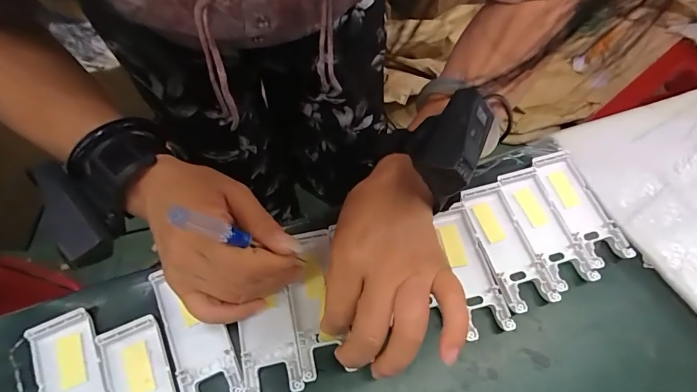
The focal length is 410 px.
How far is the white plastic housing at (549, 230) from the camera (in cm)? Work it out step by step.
Edge pixels: (518, 170), (589, 281)
Real span ≈ 11.1 cm
Span in pixels = √((589 − 518)² + (281 − 170)²) = 132 px
Depth = focal length × real span / span in pixels = 410 × 11.1 / 132 = 34.5 cm
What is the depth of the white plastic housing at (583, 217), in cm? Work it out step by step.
Edge pixels: (550, 153), (622, 258)
Real span ≈ 11.3 cm
Span in pixels = √((622 − 550)² + (258 − 153)²) = 127 px
Depth = focal length × real span / span in pixels = 410 × 11.3 / 127 = 36.5 cm
